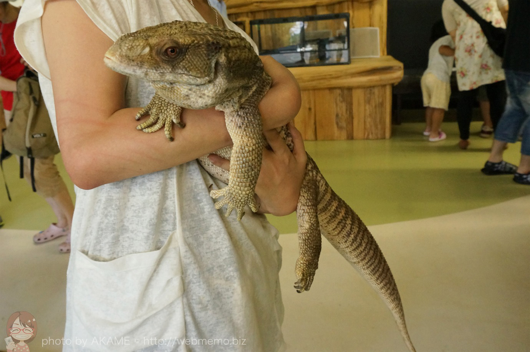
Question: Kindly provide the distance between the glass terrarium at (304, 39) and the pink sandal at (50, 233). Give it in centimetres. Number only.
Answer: 232.9

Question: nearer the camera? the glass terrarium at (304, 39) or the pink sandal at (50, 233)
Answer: pink sandal

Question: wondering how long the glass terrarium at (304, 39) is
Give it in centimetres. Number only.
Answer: 72.9

